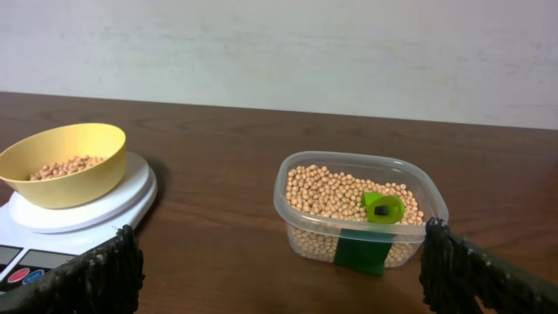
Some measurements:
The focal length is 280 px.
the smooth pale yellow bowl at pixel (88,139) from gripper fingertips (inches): 13.8
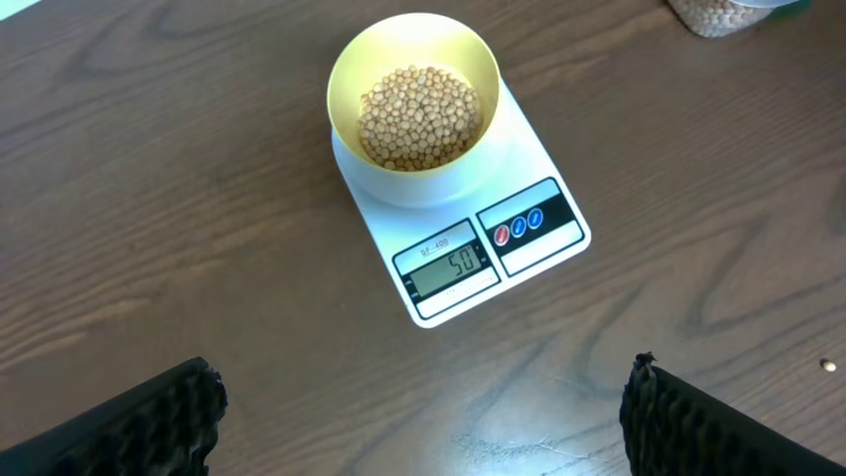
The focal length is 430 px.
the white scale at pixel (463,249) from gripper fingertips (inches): 9.3
